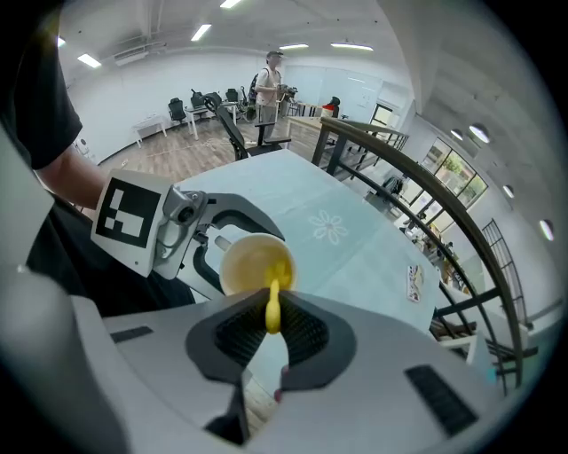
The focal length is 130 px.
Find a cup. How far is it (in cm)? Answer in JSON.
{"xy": [247, 257], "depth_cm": 14.5}
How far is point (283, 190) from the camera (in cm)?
58.5
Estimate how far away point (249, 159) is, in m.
0.727
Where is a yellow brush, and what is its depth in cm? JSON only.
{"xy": [272, 316], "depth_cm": 9.1}
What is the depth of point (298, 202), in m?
0.549
